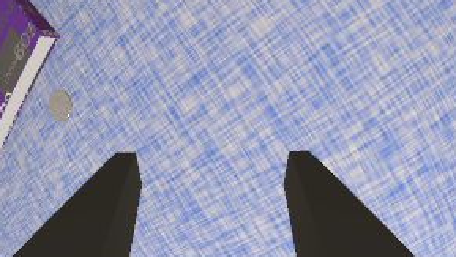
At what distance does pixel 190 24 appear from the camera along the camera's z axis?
0.168 metres

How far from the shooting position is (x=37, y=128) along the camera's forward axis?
20.9cm

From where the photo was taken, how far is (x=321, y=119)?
6.09 inches

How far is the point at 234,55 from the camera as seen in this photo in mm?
163

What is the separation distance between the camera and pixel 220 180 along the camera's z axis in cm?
17.3

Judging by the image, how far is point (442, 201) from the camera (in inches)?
5.54

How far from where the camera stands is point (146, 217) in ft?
0.624

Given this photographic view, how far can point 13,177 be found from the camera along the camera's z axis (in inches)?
8.86
